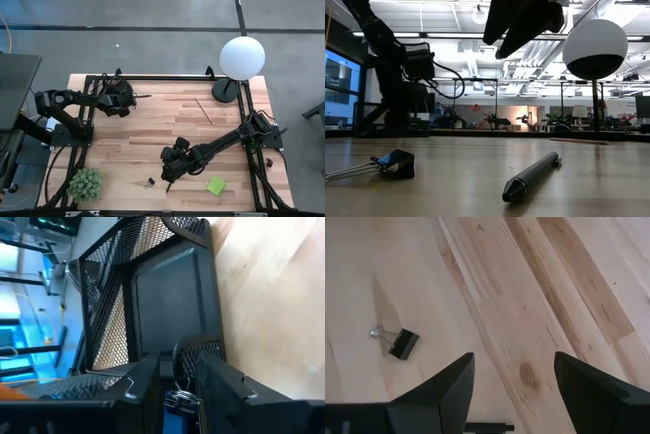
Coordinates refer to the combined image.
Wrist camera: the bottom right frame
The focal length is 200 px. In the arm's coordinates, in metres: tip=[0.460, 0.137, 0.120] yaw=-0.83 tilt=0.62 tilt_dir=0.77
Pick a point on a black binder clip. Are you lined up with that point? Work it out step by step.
Black binder clip: pixel (398, 342)
Spot straight below the gripper: (509, 368)
Error right in the image ≈ -0.127 m
Error up in the image ≈ 0.028 m
Image right, in the arm's axes = (cos(yaw), sin(yaw)) = (cos(-0.83), sin(-0.83)) = (0.675, -0.738)
Image up, in the arm's axes = (-sin(yaw), cos(yaw)) = (0.738, 0.675)
Move = error right × image right + error up × image up = -0.127 × (0.675, -0.738) + 0.028 × (0.738, 0.675) = (-0.065, 0.113) m
Target = tip + move = (0.460, 0.137) + (-0.065, 0.113) = (0.395, 0.250) m
Length of the move = √((-0.065)² + 0.113²) = 0.130 m
Lined up (within 0.02 m)? 0.130 ≥ 0.02, so no
